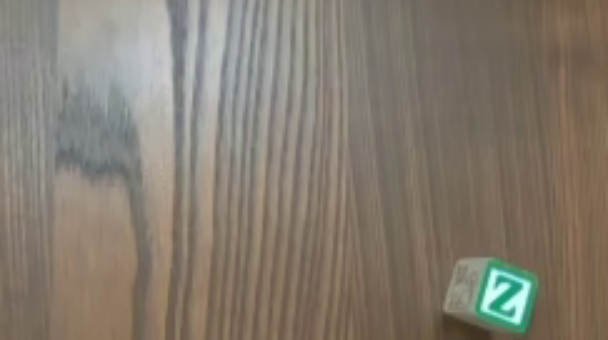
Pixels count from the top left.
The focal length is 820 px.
What would you say the width of the green-faced cube at (494, 288) is? Measure in inches.
Somewhere near 1.6 inches.
what depth is the green-faced cube at (494, 288) at
Measure in inches.
15.7 inches from the camera.
